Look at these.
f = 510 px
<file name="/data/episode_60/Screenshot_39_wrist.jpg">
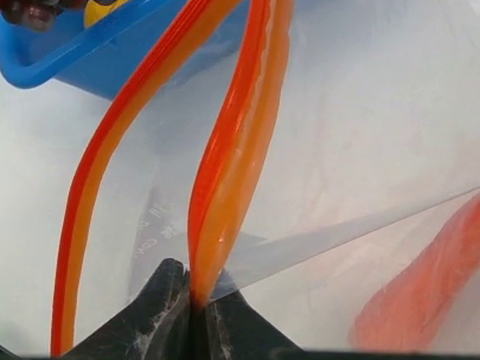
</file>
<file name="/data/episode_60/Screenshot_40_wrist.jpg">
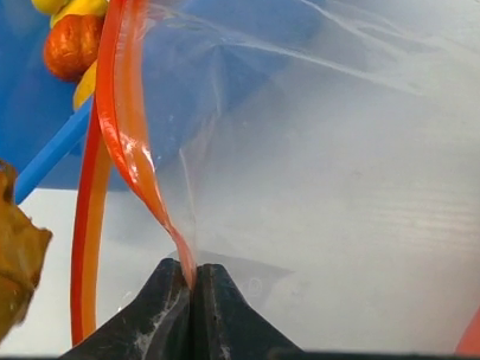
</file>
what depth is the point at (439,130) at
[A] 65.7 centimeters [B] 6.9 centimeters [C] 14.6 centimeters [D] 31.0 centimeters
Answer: D
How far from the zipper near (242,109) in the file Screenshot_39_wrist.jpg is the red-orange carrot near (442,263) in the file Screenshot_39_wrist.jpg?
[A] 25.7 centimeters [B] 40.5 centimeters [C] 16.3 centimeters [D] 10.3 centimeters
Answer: A
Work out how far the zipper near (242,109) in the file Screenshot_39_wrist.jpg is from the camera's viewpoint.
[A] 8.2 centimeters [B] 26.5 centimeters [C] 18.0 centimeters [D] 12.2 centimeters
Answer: D
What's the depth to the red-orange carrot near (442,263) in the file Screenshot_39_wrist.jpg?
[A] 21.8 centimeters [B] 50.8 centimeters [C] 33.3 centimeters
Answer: C
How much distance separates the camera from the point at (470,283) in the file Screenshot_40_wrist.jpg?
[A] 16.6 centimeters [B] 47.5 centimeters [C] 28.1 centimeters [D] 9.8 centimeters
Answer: C
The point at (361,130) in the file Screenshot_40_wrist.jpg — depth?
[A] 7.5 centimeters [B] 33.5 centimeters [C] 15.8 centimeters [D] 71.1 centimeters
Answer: B
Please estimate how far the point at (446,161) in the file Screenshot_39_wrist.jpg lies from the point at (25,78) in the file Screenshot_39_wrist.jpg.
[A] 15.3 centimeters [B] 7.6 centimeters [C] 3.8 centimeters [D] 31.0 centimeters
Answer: D
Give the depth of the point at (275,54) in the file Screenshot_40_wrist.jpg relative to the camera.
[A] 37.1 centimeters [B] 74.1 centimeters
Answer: A
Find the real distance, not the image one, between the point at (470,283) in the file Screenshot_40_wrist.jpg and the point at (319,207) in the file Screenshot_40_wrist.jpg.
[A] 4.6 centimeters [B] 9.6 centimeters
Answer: B
